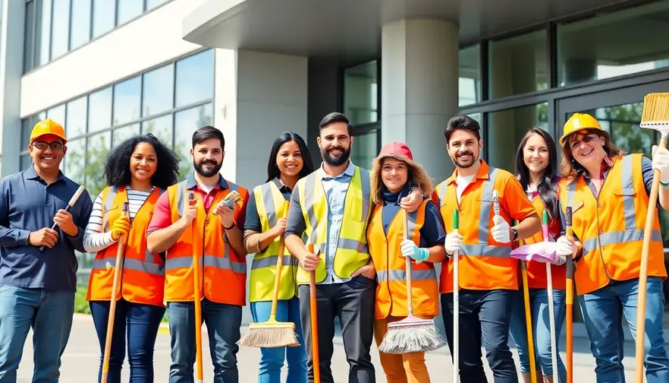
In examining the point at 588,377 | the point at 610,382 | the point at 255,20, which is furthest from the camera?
the point at 255,20

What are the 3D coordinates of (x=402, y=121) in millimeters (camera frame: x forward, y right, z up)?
(11624, 885, 905)

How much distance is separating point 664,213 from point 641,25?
2289 millimetres

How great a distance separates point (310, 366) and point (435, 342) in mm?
831

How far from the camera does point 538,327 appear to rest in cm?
564

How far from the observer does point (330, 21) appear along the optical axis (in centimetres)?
1196

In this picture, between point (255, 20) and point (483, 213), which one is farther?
point (255, 20)

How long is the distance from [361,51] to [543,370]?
8.79 meters

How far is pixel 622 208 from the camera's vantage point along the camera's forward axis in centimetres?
502

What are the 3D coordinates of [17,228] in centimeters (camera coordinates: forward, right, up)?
(560, -199, -23)

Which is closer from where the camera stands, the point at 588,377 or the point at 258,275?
the point at 258,275

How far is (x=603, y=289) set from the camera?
5.05 m

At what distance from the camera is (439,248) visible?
16.8 ft

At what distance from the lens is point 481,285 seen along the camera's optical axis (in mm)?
5136

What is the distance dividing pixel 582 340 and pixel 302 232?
6.95 meters

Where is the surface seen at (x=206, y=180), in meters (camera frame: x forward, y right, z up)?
(5.60, -0.80, 0.07)

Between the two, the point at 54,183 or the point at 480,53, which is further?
the point at 480,53

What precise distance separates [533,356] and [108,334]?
100 inches

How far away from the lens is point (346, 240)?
5.23 meters

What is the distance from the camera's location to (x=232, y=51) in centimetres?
1377

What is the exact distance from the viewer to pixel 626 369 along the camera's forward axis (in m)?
8.44

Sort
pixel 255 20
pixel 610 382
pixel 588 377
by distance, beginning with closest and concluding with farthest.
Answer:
1. pixel 610 382
2. pixel 588 377
3. pixel 255 20

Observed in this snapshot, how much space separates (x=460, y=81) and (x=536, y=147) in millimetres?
7198
